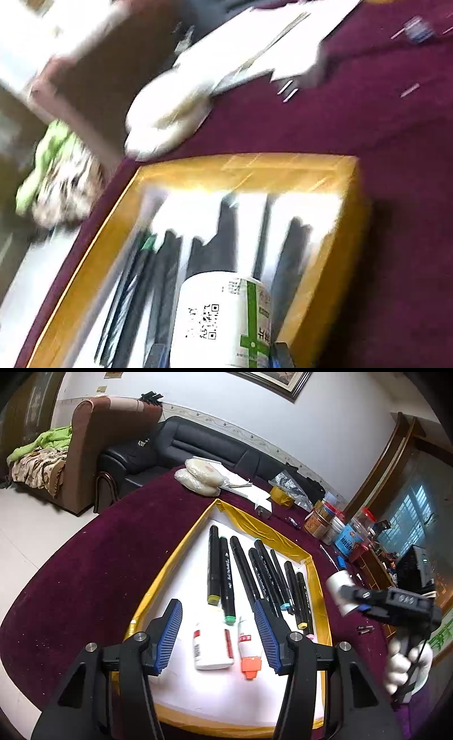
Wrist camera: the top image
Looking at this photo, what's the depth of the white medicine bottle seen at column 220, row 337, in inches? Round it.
4

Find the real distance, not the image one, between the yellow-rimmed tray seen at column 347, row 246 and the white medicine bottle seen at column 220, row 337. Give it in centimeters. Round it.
11

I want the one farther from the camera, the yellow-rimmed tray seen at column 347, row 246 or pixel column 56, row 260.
pixel column 56, row 260

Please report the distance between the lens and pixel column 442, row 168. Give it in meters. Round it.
0.21

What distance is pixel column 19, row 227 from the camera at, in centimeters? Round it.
270

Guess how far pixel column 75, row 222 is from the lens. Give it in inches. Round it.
92

